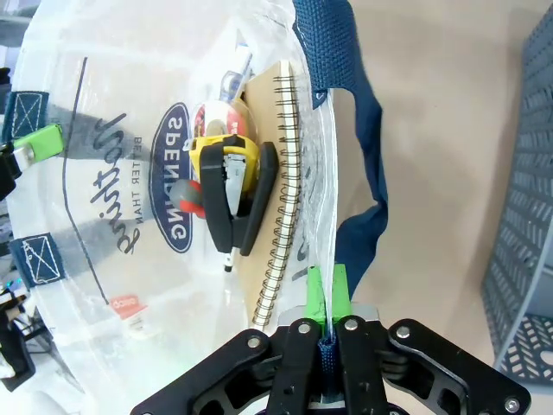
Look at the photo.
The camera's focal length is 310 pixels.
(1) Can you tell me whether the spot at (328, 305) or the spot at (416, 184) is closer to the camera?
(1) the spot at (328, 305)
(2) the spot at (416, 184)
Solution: 1
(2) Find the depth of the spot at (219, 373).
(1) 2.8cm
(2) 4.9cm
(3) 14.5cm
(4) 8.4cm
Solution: 4
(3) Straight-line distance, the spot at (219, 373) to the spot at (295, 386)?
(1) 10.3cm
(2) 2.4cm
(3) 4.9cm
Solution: 2
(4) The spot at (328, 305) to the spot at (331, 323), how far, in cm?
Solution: 0.8cm
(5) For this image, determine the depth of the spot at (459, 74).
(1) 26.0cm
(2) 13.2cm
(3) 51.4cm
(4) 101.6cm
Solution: 1
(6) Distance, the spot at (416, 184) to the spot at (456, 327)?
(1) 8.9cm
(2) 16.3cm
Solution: 2
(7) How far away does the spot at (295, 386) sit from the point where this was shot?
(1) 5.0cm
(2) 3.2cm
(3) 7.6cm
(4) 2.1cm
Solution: 3
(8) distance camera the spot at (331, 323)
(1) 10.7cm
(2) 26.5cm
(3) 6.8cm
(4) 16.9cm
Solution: 1
